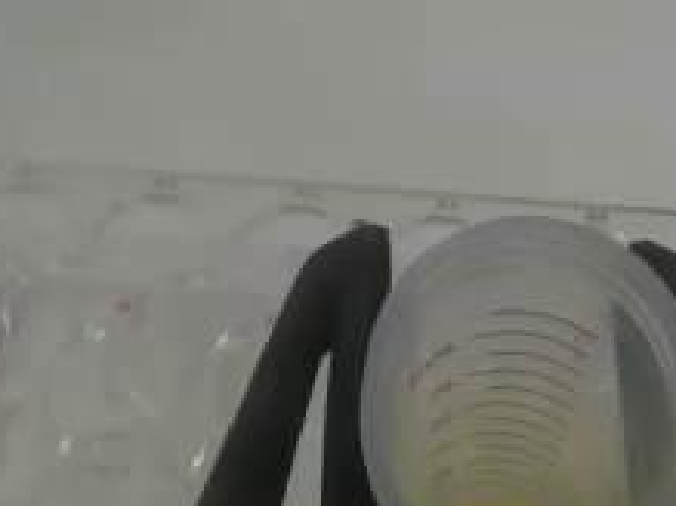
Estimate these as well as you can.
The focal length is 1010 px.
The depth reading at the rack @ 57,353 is 31.5 cm.
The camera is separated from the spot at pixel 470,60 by 37.4 cm.
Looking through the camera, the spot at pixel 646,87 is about 35.9 cm away.
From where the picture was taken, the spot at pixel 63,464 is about 29.6 cm away.
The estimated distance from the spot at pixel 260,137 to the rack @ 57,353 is 10.4 cm.
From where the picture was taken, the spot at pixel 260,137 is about 36.1 cm away.
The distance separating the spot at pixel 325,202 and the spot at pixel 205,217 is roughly 4.0 cm.
